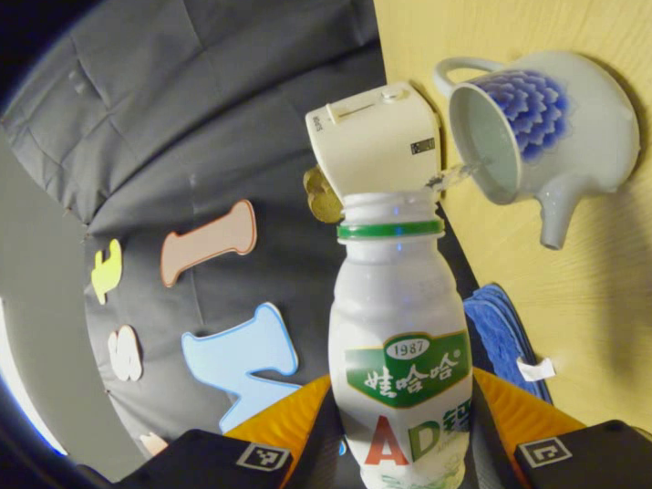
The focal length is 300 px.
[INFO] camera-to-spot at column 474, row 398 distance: 9.5 cm
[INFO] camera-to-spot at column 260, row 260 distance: 64.6 cm
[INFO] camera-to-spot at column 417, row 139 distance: 35.9 cm
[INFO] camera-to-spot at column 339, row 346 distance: 10.0 cm
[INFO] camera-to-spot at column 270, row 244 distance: 65.0 cm
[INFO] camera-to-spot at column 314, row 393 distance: 11.5 cm
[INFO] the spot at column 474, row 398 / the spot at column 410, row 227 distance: 8.7 cm
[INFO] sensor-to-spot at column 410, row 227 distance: 9.4 cm
